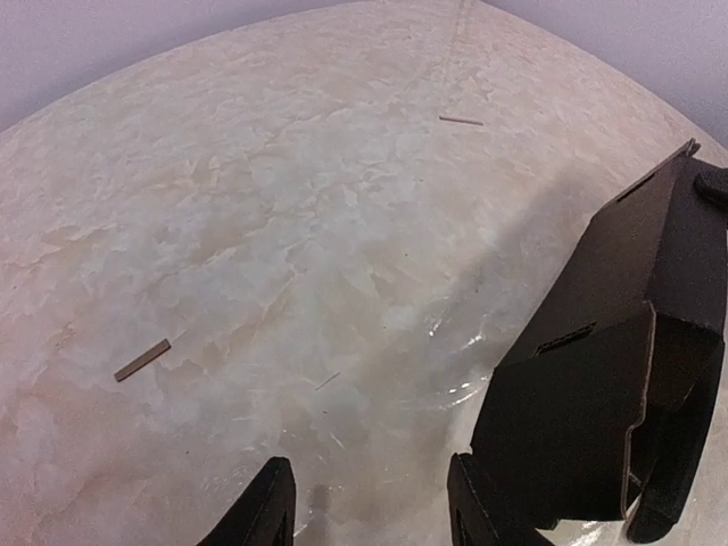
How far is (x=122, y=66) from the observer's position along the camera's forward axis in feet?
1.068

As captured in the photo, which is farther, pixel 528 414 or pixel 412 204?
pixel 412 204

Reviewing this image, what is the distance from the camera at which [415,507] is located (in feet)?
0.443

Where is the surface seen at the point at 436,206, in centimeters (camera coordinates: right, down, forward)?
(4.1, -3.9, 23.0)

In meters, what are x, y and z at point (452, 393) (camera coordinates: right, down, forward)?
(0.037, 0.051, 0.165)

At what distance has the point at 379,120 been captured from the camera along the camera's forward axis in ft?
0.912

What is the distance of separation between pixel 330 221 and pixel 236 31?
1.011 feet

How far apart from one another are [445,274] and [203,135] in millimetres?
186

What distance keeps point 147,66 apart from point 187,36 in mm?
73

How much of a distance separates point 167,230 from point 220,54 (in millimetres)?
231

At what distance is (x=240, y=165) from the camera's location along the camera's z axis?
9.25 inches

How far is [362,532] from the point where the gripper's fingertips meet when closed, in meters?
0.056

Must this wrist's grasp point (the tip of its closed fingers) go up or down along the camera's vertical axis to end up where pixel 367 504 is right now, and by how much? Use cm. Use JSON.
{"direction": "down", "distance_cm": 3.6}

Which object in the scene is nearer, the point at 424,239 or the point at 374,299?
the point at 374,299

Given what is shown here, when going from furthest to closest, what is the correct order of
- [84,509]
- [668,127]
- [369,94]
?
[668,127] → [369,94] → [84,509]

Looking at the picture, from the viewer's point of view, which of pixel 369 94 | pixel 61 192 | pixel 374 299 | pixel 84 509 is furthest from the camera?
pixel 369 94

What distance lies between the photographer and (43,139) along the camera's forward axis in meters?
0.243

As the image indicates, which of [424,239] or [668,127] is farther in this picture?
[668,127]

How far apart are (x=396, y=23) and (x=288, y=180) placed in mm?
315

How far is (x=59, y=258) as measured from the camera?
0.597 ft

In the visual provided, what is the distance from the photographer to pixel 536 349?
14.2cm

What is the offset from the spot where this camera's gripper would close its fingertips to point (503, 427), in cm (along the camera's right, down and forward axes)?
(4.7, 0.3, 3.5)

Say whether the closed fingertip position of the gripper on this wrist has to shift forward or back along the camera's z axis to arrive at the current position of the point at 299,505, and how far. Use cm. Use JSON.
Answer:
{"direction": "forward", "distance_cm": 3.7}

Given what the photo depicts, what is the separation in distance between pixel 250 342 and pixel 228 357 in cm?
1.2

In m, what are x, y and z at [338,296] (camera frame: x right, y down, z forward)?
(-0.012, 0.010, 0.187)

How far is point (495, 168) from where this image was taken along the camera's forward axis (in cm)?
25.8

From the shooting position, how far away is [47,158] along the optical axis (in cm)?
23.0
